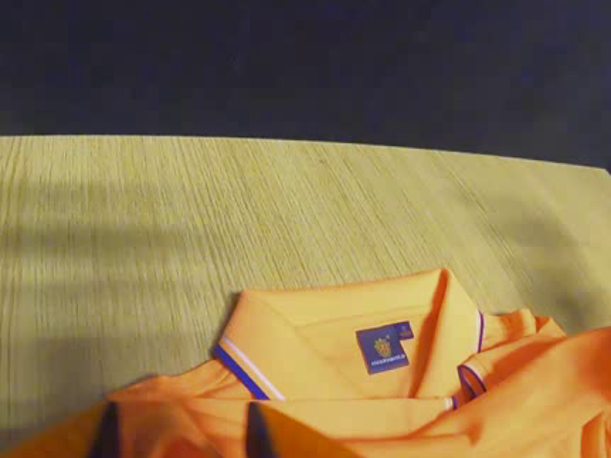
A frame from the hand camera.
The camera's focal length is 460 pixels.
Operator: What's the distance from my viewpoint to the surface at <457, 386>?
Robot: 0.245m
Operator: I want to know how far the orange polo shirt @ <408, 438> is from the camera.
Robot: 0.212m
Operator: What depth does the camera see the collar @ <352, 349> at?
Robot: 0.246m
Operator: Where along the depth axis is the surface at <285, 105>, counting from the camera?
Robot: 0.328m
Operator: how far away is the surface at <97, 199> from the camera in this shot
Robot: 0.263m
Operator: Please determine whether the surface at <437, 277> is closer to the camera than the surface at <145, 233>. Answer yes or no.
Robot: no
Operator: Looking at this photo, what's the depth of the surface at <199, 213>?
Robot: 0.283m
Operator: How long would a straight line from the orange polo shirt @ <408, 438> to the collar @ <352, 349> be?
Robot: 0.066m
